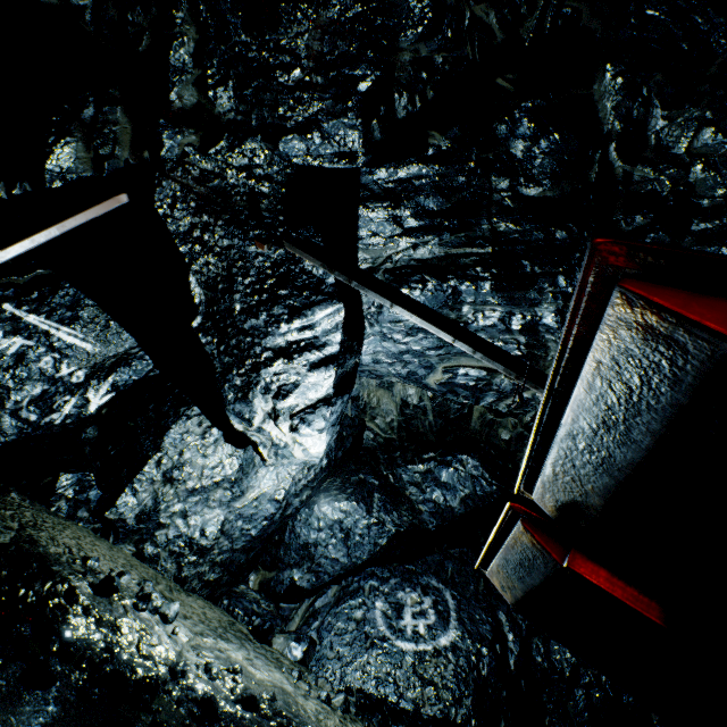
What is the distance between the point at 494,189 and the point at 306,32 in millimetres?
3048

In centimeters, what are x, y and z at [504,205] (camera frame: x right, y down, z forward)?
(183, -205, 471)

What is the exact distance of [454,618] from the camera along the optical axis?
7.94 metres

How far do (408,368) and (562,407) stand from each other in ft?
19.1

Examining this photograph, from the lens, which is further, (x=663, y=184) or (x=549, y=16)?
(x=663, y=184)

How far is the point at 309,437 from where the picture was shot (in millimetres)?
6555

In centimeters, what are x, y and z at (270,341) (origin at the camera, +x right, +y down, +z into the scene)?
(-128, -31, 502)

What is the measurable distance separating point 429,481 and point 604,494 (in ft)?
28.9

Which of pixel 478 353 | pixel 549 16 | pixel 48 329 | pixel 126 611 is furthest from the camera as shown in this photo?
pixel 48 329

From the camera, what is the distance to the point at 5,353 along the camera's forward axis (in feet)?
18.9

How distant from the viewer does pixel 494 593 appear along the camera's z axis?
838cm

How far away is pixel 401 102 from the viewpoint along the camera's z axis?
2.94 meters

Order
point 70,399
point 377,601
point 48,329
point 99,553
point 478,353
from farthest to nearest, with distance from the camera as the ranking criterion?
1. point 377,601
2. point 70,399
3. point 48,329
4. point 99,553
5. point 478,353

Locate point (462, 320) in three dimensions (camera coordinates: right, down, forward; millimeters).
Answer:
(1633, -700, 5973)

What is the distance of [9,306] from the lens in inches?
223

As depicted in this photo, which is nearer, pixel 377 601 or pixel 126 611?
pixel 126 611

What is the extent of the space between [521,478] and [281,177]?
3.46 meters

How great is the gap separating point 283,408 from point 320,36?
4.65 meters

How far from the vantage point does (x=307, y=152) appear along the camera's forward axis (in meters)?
3.23

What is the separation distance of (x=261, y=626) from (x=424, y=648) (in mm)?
3323

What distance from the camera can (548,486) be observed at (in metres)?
1.95

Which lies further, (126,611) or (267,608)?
(267,608)

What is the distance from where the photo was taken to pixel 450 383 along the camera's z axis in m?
7.39
